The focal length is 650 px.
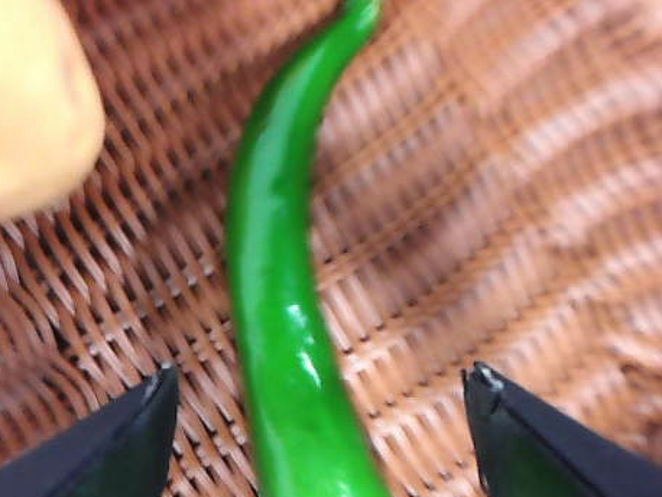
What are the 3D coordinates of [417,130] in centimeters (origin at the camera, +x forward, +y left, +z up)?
(19.1, -2.5, 3.4)

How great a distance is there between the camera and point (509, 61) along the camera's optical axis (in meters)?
0.171

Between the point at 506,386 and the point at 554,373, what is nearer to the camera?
the point at 506,386

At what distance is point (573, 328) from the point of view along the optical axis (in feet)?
0.619

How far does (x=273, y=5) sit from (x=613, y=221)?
0.113m

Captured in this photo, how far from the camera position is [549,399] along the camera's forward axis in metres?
0.187

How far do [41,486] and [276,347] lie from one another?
7.8 centimetres

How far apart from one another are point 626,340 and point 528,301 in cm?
2.8

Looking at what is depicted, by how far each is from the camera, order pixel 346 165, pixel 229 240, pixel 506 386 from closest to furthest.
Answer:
pixel 506 386, pixel 229 240, pixel 346 165

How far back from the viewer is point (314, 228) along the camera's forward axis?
0.188 meters

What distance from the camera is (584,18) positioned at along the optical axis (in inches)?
5.92

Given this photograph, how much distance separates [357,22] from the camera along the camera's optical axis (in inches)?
7.26

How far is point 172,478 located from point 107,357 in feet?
0.124

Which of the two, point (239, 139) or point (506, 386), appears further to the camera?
point (239, 139)

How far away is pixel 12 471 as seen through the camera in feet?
0.290

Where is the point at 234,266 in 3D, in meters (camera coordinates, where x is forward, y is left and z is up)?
(0.165, 0.024, -0.005)

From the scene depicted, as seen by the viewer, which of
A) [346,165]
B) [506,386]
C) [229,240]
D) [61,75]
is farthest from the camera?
[346,165]

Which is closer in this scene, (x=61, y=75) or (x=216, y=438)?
(x=61, y=75)

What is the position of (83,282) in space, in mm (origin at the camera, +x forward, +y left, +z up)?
(183, 69, -9)

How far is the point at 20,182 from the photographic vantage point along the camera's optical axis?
146 millimetres

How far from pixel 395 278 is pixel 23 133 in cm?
10.2

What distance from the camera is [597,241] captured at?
0.176m

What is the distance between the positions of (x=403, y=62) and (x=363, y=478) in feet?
0.380
